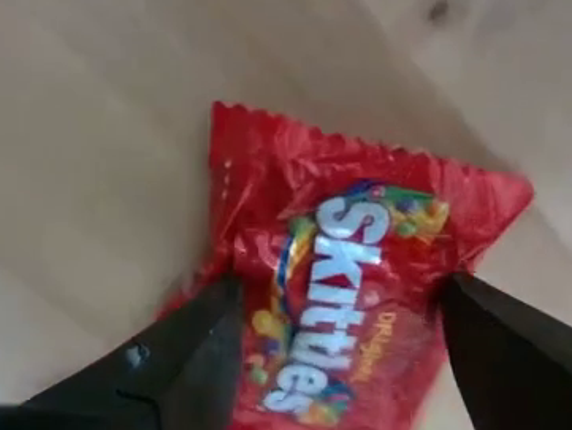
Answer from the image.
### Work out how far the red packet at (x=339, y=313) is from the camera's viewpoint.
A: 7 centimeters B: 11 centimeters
B: 11 centimeters

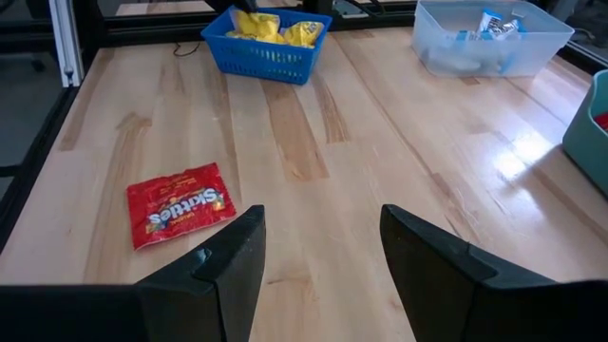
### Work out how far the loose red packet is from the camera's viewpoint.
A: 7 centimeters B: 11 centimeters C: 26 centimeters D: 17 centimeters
C: 26 centimeters

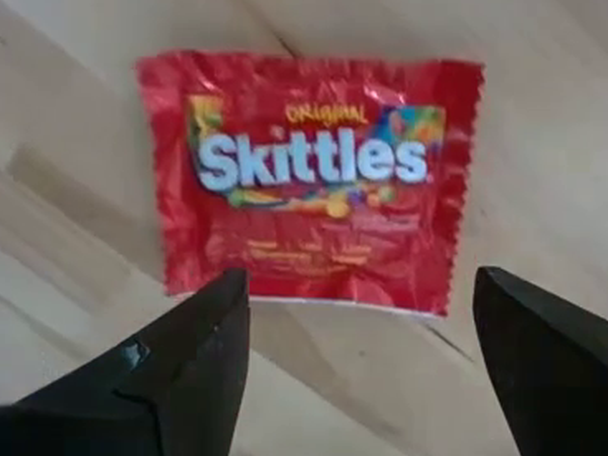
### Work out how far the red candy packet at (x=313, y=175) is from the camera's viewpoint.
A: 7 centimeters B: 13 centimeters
B: 13 centimeters

